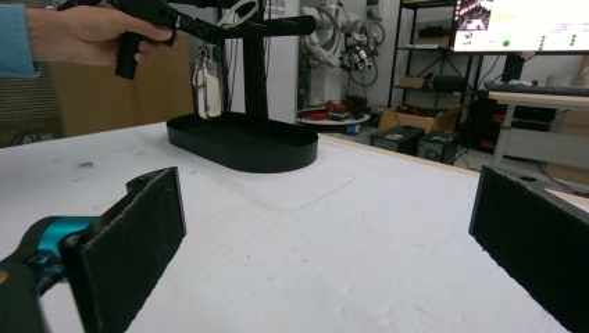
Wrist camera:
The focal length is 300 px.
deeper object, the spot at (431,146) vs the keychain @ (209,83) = the spot at (431,146)
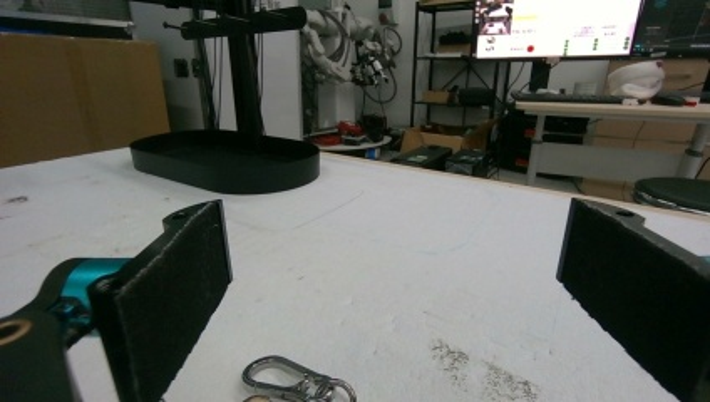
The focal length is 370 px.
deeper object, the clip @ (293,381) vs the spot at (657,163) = the spot at (657,163)
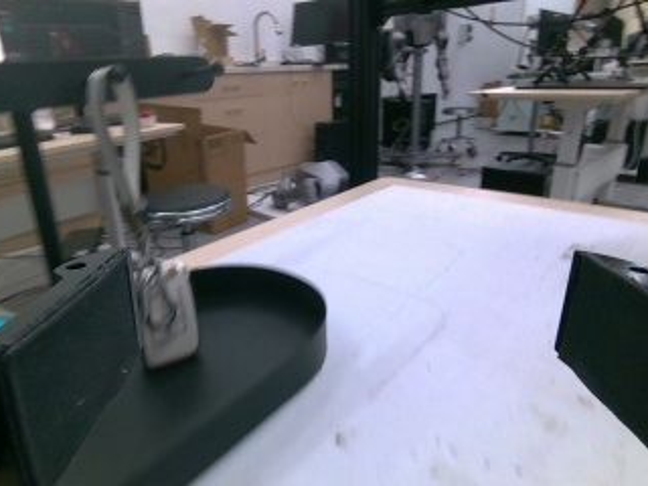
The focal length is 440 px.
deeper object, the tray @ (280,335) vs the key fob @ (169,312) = the tray
